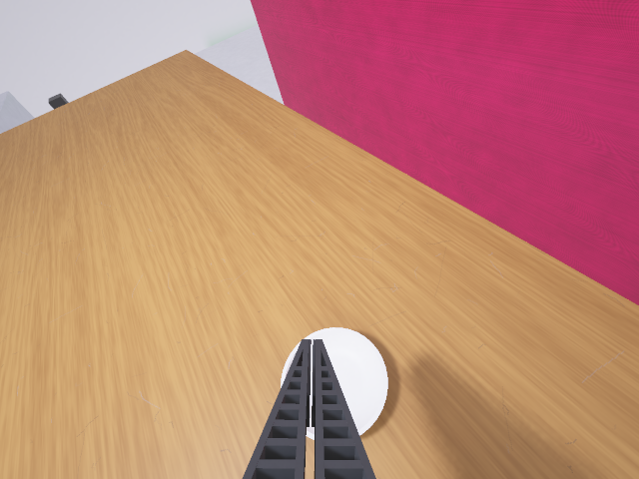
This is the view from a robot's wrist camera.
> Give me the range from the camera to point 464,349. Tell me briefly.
Approximately 24.7 centimetres.
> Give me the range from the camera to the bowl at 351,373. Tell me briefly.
Approximately 25.1 centimetres.
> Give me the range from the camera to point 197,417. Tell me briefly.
Approximately 26.1 centimetres.
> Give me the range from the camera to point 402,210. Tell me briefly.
Approximately 35.8 centimetres.
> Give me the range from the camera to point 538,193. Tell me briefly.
Approximately 58.2 centimetres.
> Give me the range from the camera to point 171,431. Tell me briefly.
Approximately 25.8 centimetres.
